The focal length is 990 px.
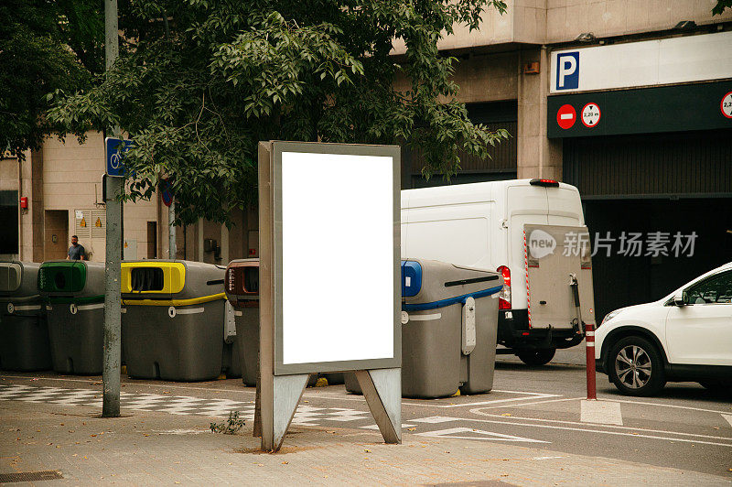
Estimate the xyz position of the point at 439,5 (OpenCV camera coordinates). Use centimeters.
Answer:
(77, -251, 1041)

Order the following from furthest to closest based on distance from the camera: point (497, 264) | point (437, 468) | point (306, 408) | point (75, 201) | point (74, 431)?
point (75, 201) > point (497, 264) > point (306, 408) > point (74, 431) > point (437, 468)

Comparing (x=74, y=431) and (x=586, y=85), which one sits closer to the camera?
(x=74, y=431)

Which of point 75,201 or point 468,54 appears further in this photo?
point 75,201

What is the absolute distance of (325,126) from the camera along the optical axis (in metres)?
9.84

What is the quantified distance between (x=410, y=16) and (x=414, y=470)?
4675 millimetres

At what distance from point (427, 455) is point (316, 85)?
3820 mm

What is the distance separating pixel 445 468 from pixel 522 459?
0.79 meters

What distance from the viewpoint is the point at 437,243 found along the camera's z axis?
1605 cm

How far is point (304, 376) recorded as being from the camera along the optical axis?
308 inches

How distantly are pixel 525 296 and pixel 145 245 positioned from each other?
64.0 ft

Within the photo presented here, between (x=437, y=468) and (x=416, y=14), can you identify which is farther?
(x=416, y=14)

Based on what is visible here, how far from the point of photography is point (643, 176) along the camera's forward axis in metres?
20.5

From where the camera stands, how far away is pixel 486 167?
74.7 ft

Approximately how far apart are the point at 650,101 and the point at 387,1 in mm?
11394

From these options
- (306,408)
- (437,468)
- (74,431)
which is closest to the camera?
(437,468)

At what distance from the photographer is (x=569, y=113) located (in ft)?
69.0

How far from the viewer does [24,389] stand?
13773mm

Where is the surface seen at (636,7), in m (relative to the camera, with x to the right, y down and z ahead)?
(5.46, -4.76, 20.02)

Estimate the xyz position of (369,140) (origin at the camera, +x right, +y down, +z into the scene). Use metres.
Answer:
(0.03, -1.05, 10.12)

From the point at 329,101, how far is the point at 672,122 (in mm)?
11179

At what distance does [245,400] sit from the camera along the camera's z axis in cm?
1207

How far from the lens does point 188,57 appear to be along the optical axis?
9805 mm
